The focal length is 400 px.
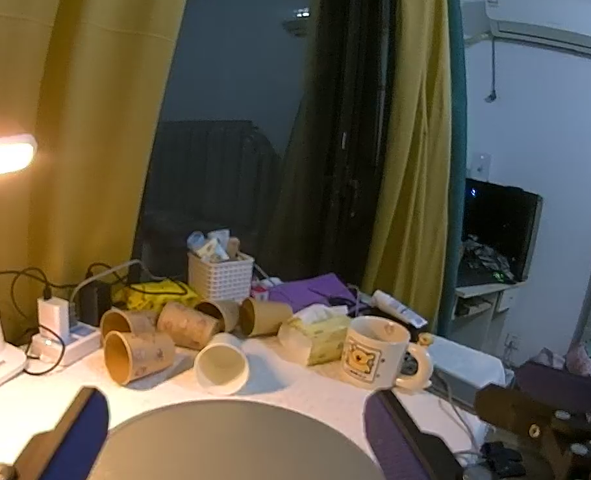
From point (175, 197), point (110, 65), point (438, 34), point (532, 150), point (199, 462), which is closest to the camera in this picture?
point (199, 462)

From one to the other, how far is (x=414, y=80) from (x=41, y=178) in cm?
116.4

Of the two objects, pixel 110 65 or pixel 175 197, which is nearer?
pixel 110 65

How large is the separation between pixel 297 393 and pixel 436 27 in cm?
139.5

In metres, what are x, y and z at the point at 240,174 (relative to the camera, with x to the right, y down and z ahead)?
(-0.156, -0.193, 1.148)

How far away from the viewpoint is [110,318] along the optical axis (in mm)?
538

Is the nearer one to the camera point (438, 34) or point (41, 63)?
point (41, 63)

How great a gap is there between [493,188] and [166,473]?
2.02 metres

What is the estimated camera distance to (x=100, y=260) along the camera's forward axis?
58.1 centimetres

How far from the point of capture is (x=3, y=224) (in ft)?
1.45

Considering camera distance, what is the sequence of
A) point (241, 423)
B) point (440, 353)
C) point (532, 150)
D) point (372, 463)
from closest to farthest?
point (372, 463), point (241, 423), point (440, 353), point (532, 150)

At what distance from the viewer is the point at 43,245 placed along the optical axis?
499 mm

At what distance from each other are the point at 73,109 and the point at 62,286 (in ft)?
0.87

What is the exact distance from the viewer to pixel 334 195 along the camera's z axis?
1.34 metres

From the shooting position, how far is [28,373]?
1.384ft

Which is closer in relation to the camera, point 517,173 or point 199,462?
point 199,462

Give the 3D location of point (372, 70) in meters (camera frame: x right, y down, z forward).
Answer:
(0.288, -0.604, 1.315)

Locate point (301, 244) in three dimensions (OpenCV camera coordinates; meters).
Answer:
(0.022, 0.016, 1.430)

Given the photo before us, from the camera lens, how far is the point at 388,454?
0.315 ft

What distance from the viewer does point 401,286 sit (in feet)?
4.33

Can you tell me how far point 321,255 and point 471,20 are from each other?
1.87 m

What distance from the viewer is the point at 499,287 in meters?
1.60

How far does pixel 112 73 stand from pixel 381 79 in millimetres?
1036
